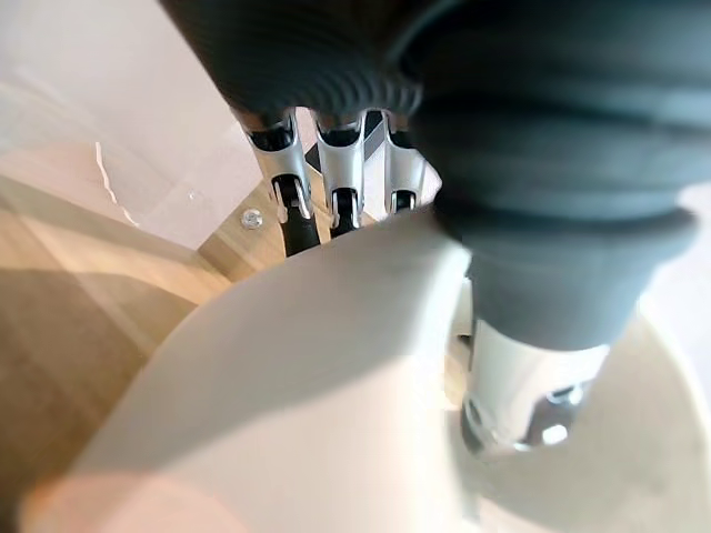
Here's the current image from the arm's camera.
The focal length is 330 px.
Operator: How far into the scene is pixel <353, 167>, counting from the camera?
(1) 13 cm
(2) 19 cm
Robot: 1
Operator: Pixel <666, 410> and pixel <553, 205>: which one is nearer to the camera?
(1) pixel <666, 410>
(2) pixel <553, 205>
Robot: 2
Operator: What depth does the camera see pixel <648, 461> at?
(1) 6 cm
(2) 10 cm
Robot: 2
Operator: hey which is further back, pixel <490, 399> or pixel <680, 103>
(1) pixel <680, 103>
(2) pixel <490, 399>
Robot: 2
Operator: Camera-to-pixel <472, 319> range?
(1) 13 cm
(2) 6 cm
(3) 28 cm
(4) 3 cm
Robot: 2
